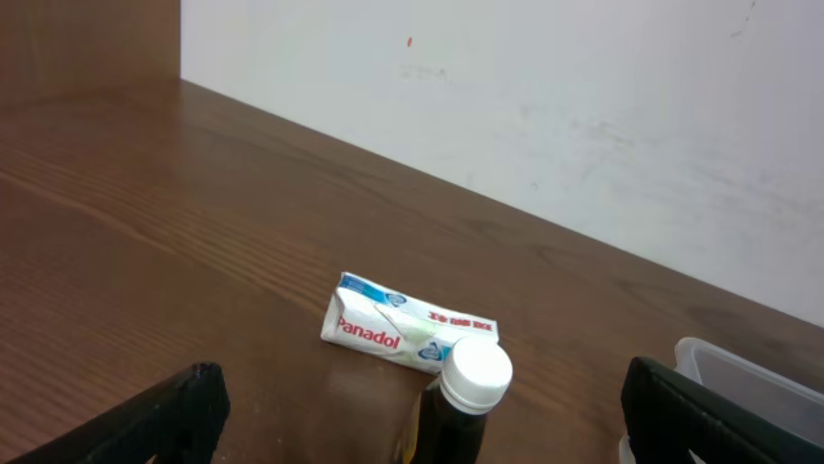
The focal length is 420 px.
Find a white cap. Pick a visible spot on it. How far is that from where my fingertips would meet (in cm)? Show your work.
Where the fingertips would meet: at (411, 381), depth ≈ 9.5 cm
White cap: at (477, 374), depth ≈ 18.3 cm
Forward = object depth − fingertip depth = 18.3 − 9.5 = 8.8 cm
Right of the fingertips ≈ 2.8 cm
Down from the fingertips ≈ 2.8 cm
Straight-line distance = √(forward² + right² + down²) = √(8.8² + 2.8² + 2.8²) = 9.6 cm
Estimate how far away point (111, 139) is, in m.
0.47
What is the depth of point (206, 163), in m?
0.49
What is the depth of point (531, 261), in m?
0.51
